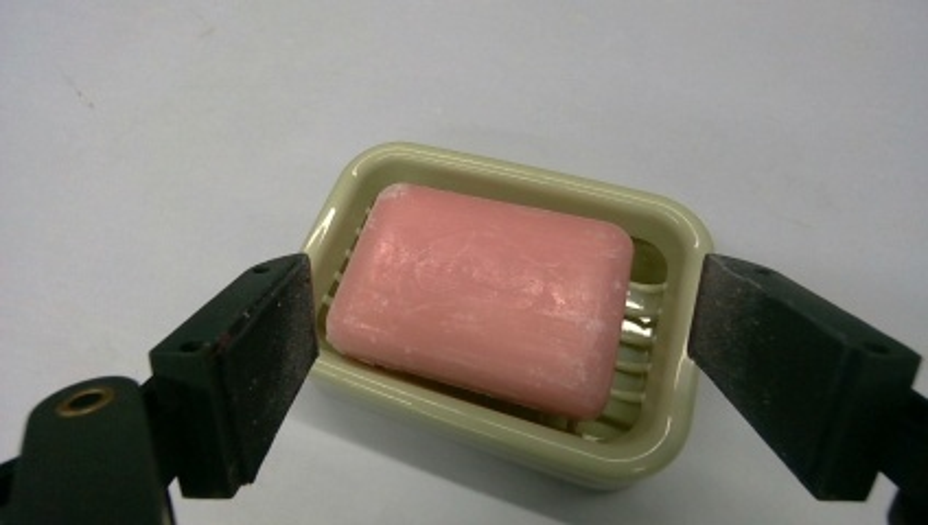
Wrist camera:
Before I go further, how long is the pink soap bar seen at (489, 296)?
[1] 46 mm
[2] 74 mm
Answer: [2]
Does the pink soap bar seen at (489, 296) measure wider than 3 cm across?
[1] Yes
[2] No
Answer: [1]
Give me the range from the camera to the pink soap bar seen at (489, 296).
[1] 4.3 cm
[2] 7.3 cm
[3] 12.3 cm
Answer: [3]
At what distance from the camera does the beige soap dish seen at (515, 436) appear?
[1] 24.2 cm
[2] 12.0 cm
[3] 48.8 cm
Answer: [2]
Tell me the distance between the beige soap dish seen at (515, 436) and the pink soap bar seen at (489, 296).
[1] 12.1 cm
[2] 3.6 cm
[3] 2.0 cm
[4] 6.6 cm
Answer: [2]
